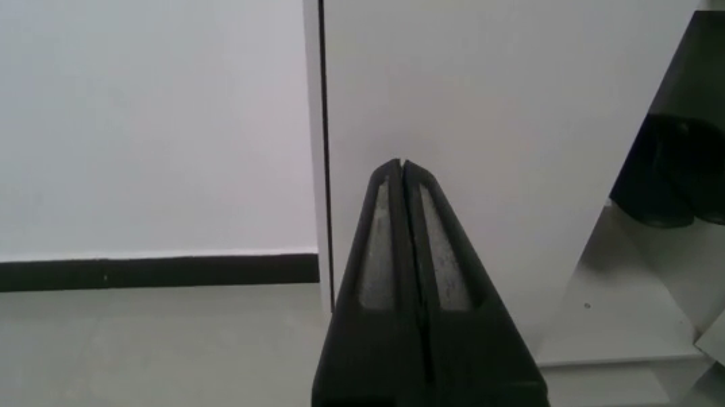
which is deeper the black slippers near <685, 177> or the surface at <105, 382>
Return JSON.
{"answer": "surface at <105, 382>"}

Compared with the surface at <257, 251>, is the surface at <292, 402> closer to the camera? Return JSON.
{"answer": true}

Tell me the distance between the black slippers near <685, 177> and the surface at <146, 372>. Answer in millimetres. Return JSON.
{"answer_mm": 731}

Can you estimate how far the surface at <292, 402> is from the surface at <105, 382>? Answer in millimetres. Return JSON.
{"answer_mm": 271}

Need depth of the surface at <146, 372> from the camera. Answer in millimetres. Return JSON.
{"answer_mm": 652}

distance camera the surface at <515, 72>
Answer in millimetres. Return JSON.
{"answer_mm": 280}

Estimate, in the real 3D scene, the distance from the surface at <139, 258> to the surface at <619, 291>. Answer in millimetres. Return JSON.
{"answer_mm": 722}

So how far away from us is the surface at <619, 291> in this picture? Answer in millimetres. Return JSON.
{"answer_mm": 611}

